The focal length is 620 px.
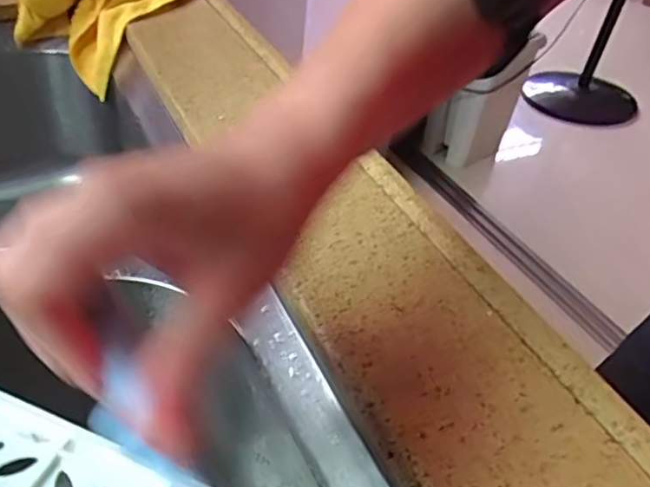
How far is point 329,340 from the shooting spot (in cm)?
27.9

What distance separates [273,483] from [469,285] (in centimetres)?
14.0

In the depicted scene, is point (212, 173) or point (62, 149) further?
point (62, 149)

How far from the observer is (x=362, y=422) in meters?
0.253

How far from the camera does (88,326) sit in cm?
16.7

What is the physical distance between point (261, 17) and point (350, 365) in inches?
55.28

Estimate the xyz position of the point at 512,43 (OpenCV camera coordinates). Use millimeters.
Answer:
(81, -87, 297)

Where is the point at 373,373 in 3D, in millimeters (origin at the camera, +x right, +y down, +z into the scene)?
(20, 56, 267)

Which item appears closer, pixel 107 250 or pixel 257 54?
pixel 107 250

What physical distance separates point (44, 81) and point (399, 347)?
456mm

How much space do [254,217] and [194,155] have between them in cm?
3.0

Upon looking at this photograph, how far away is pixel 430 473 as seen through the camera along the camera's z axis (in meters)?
0.233

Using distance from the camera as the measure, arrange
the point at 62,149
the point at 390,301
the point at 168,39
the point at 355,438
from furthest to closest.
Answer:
the point at 62,149
the point at 168,39
the point at 390,301
the point at 355,438

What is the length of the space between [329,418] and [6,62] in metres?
0.469

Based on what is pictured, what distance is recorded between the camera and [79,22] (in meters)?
0.540

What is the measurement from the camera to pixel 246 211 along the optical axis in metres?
0.189

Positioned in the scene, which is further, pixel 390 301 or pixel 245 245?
pixel 390 301

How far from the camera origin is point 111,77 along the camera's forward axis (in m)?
0.538

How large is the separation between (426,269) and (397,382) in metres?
0.078

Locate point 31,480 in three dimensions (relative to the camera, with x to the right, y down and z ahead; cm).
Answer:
(-9.1, 7.4, 17.7)

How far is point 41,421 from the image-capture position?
7.51 inches

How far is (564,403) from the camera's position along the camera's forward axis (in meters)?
0.268

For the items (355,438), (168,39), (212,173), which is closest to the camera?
(212,173)
